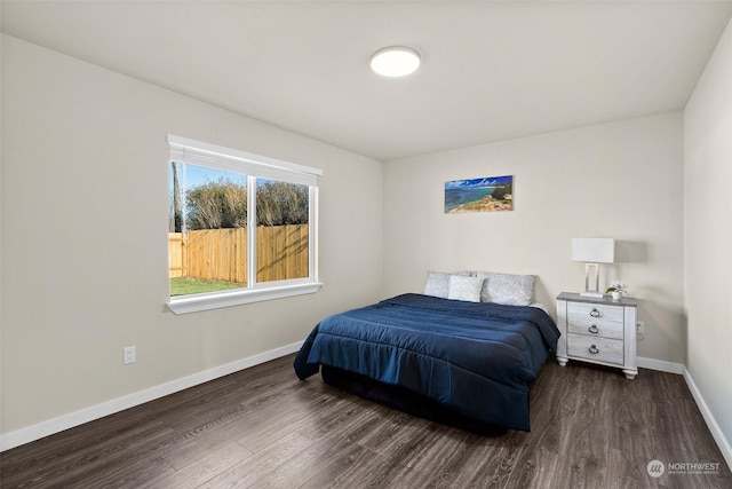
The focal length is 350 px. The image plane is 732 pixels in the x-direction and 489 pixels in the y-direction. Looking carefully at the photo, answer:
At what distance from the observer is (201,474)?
1.84 m

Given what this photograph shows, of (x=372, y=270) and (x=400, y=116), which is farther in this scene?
(x=372, y=270)

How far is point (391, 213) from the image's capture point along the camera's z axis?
199 inches

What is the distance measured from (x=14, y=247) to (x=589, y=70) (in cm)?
390

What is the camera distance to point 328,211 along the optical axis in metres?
4.25

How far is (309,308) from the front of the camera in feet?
13.2

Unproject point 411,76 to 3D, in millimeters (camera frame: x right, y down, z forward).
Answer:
(328, -1222, 2525)

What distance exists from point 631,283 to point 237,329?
3.84 meters

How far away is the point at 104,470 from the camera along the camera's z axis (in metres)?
1.89

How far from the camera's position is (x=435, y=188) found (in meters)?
4.65

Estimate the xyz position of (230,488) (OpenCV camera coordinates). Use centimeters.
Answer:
(-68, 122, 174)

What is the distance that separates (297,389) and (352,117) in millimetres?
2513

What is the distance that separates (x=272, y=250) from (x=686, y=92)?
3.93 meters

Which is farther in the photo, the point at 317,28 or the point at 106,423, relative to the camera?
the point at 106,423

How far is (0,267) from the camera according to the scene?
80.0 inches

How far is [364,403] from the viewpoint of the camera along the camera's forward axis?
2.66 meters

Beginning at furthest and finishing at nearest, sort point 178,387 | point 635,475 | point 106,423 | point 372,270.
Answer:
point 372,270
point 178,387
point 106,423
point 635,475

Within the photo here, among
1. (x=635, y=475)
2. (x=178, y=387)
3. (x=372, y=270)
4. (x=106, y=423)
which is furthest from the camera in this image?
(x=372, y=270)

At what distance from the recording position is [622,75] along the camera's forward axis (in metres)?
2.51

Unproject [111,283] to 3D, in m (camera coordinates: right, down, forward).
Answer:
(-1.82, 0.28, 2.48)

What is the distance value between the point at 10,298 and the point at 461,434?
2.87 metres

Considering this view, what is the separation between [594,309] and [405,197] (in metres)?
2.64
